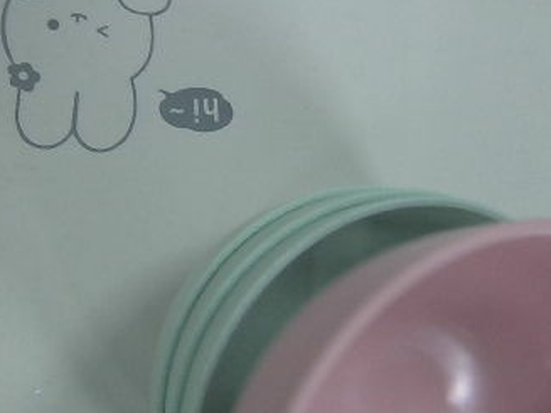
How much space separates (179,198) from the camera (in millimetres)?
286

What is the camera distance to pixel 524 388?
0.859 ft

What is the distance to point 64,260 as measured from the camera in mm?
270

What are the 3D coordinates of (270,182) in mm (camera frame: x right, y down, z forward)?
(-2, -9, 301)

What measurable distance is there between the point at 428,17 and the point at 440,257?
0.14 m

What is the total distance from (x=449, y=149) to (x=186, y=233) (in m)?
0.12

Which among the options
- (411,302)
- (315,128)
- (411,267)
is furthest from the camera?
(315,128)

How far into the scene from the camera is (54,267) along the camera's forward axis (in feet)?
0.88

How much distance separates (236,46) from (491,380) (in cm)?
14.5

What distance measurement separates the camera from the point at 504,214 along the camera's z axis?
346mm

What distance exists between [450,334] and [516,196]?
0.11 m

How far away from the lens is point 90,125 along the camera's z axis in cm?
27.0

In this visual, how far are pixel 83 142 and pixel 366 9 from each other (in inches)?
4.90

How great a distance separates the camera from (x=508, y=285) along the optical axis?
9.55 inches

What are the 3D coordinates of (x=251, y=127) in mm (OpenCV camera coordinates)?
(-9, -30, 295)

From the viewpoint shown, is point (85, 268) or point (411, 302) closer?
point (411, 302)

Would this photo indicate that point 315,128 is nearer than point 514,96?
Yes

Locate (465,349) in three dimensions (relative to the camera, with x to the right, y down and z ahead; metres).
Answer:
(0.060, 0.045, 0.260)

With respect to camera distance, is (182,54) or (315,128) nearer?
(182,54)

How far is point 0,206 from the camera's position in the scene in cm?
26.0

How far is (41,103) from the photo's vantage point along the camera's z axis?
0.26 metres

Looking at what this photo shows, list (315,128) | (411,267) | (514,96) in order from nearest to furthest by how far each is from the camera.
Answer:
(411,267)
(315,128)
(514,96)

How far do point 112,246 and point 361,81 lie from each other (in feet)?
0.39
